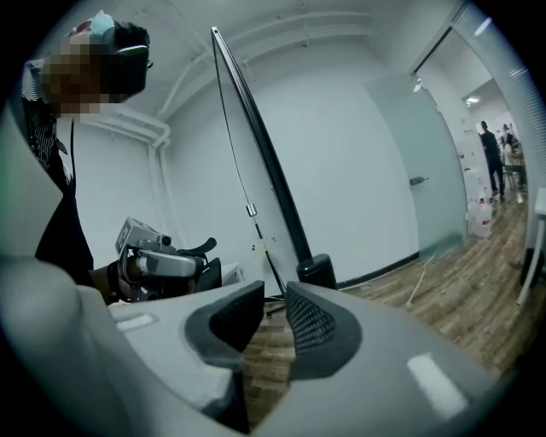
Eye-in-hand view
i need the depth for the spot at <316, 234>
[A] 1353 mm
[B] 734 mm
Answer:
A
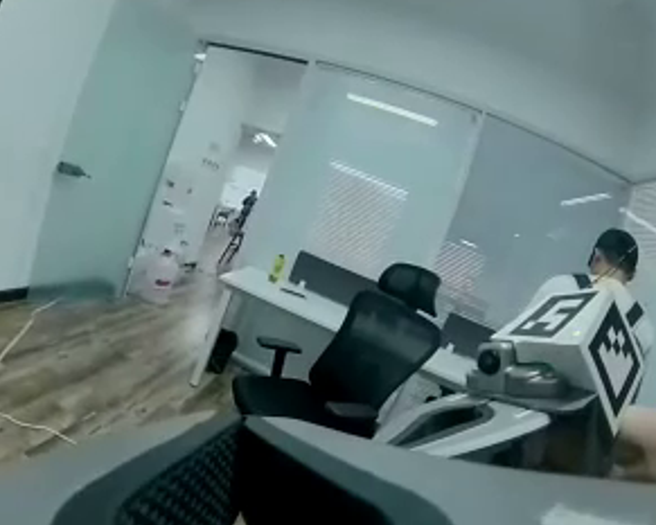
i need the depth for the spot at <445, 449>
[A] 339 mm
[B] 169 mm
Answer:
B
